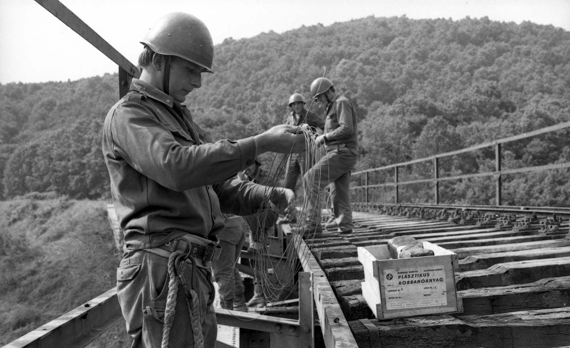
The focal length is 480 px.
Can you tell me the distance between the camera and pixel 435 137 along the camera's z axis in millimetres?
46156

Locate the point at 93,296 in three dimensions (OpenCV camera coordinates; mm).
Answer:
(-11539, 7382, 29031)

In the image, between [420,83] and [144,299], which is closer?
[144,299]

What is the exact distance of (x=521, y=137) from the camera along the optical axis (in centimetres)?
698

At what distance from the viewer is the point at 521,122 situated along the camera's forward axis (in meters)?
46.2

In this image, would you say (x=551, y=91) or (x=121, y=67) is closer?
(x=121, y=67)

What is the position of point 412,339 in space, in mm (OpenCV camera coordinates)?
(599, 776, 2270)

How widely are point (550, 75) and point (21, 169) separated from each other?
70.2 metres

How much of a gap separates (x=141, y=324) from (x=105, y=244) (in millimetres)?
37872

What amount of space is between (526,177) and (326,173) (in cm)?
3462

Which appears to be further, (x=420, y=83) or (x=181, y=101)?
(x=420, y=83)

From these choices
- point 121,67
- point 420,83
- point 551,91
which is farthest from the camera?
point 420,83

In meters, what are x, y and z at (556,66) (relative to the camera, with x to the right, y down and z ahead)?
(36.21, -14.35, 64.25)

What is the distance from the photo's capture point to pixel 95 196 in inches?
2314

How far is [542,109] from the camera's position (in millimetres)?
48281

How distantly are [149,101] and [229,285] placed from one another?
15.6 ft

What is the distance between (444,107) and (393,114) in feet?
19.4

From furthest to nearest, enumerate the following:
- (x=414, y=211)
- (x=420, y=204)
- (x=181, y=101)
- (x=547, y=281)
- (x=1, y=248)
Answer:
1. (x=1, y=248)
2. (x=420, y=204)
3. (x=414, y=211)
4. (x=547, y=281)
5. (x=181, y=101)

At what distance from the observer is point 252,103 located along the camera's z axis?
75.4 meters

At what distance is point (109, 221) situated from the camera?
1521 inches

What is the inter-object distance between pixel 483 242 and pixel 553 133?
39.6m

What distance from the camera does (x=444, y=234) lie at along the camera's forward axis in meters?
5.77

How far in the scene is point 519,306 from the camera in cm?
273
